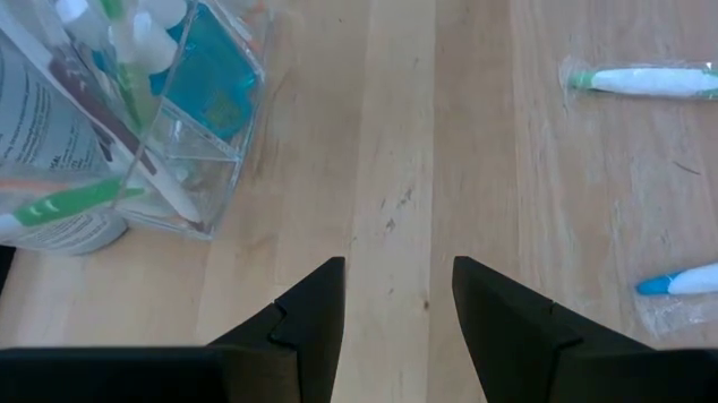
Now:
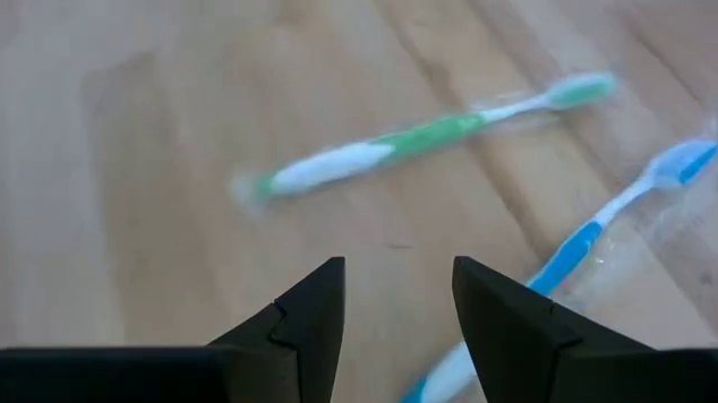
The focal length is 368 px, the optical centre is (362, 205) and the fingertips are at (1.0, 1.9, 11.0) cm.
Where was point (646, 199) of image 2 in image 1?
out of view
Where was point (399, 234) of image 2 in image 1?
[694, 159]
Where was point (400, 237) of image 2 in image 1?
[690, 161]
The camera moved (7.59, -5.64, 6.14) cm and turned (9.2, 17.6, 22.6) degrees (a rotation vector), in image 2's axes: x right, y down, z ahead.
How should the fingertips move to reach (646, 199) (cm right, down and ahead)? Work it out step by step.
Match in image 1: out of view, so can't triangulate
Depth by eye ≈ 17.2 cm
Right of the camera = (x - centre x) · depth / focal length = (646 - 362) · 17.2 / 368 = 13.3 cm
Down from the camera = (y - centre y) · depth / focal length = (199 - 205) · 17.2 / 368 = -0.3 cm
Offset = (right, down, depth) - fingertips = (13.3, -0.3, 17.2) - (1.0, 1.9, 11.0) = (12.3, -2.2, 6.2) cm
Would the fingertips close on that exact spot? no
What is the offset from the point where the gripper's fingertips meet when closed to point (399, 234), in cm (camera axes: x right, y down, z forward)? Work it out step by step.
Match in image 1: (694, 159)
Lens distortion: small
With the camera's turn undone = (694, 159) rotated by (-9.2, -17.6, -22.6) degrees = (504, 140)
Disparity in x = 504 - 399 = 105 px
Pixels from centre = 504 - 362 = 142 px
Depth = (focal length · move right - pixels from centre · move ahead) / disparity = (368 · 7.59 - 142 · 6.14) / 105 = (2793.12 - 871.88) / 105 = 1921.24 / 105 = 18.3 cm
Right of the camera = (x - centre x) · depth / focal length = (399 - 362) · 18.3 / 368 = 1.8 cm
Down from the camera = (y - centre y) · depth / focal length = (234 - 205) · 18.3 / 368 = 1.4 cm
Offset = (right, down, depth) - fingertips = (1.8, 1.4, 18.3) - (1.0, 1.9, 11.0) = (0.8, -0.5, 7.3) cm
Would the fingertips close on that exact spot? no
